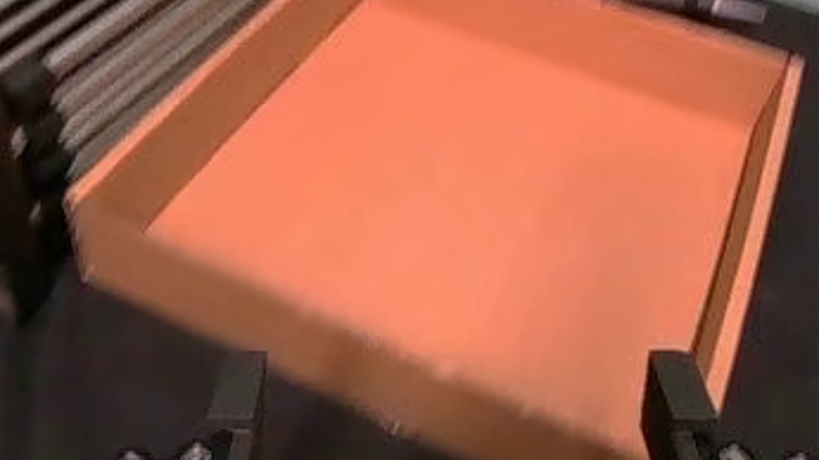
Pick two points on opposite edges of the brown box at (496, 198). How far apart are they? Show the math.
Physical size ≈ 20.1 cm
Endpoints: (207, 63), (743, 313)
Size in the image = sqrt((743 - 207)^2 + (313 - 63)^2) = 591 px
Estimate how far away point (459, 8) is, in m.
0.43
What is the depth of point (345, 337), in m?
0.26
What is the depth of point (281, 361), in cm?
28.7
